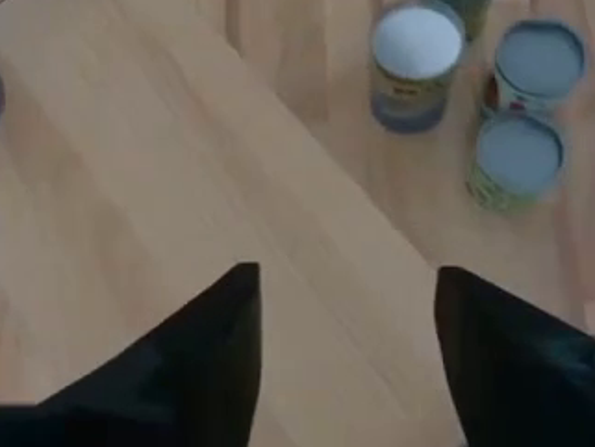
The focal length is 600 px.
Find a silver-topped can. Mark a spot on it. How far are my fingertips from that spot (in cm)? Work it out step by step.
Where the fingertips would meet: at (361, 300), depth ≈ 11.0 cm
Silver-topped can: at (419, 41), depth ≈ 42.4 cm
Ahead = object depth - fingertip depth = 42.4 - 11.0 = 31.4 cm
Right of the fingertips ≈ 7.0 cm
Down from the fingertips ≈ -12.8 cm
Distance = sqrt(ahead^2 + right^2 + down^2) = sqrt(31.4^2 + 7.0^2 + (-12.8)^2) = 34.6 cm
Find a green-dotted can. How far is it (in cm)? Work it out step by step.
Position in the image: (518, 164)
Edges: (475, 154), (558, 174)
Apparent span = sqrt((558 - 475)^2 + (174 - 154)^2) = 85 px
True span ≈ 6.0 cm
Distance = focal length * true span / apparent span = 600 * 6.0 / 85 = 42.4 cm
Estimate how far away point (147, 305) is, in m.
0.34
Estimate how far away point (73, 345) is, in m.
0.33
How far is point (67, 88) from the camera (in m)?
0.38
